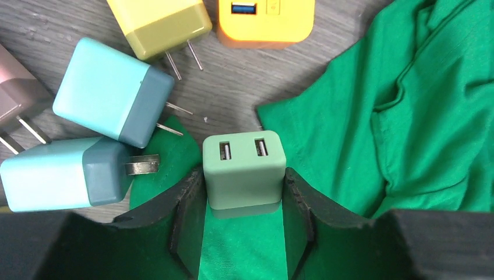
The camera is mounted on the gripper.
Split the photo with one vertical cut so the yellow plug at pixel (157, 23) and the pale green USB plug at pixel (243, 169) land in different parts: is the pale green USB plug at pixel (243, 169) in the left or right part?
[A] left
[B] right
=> [B] right
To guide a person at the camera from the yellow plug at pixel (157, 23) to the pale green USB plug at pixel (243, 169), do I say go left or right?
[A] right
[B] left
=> [A] right
